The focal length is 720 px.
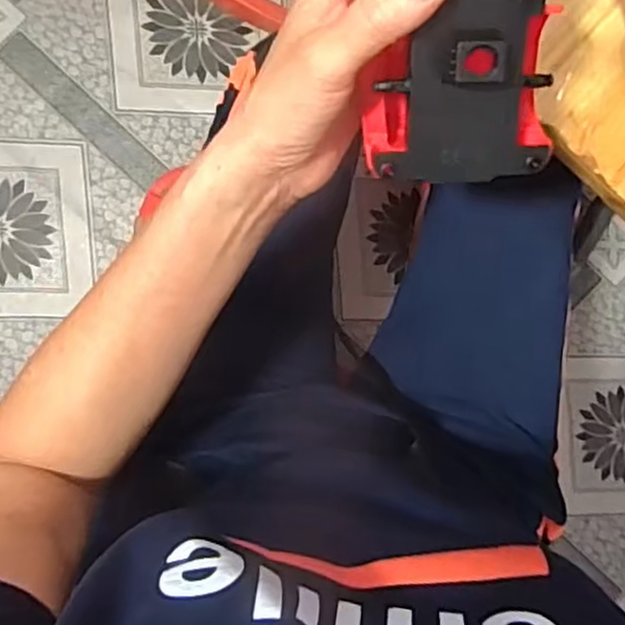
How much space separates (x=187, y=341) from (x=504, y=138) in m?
0.181

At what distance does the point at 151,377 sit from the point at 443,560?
162 millimetres

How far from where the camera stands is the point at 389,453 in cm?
44.5

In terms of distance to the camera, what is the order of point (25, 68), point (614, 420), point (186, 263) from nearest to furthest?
1. point (186, 263)
2. point (25, 68)
3. point (614, 420)

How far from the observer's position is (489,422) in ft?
1.698

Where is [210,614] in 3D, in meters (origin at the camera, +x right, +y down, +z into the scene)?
(-0.034, 0.100, 0.249)

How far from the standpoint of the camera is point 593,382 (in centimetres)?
99.4

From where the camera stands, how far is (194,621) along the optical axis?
24.7 centimetres

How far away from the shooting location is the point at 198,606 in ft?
0.828

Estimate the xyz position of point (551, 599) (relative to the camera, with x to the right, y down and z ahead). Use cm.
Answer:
(9.4, 11.2, 28.7)

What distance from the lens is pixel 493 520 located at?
0.357 m

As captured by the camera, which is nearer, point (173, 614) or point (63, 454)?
point (173, 614)

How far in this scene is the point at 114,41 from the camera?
0.915 m

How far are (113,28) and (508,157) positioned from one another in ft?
2.521

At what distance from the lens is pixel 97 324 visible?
345 millimetres

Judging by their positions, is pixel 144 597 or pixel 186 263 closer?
pixel 144 597

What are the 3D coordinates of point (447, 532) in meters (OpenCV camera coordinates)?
(0.064, 0.102, 0.343)

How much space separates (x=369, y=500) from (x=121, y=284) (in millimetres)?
165

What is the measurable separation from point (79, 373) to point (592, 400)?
2.698 ft

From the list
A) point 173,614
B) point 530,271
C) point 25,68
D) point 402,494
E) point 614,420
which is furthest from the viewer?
point 614,420

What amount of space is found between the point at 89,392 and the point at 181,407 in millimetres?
150

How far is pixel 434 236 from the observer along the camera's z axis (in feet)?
1.764

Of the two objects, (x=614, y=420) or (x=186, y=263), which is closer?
(x=186, y=263)
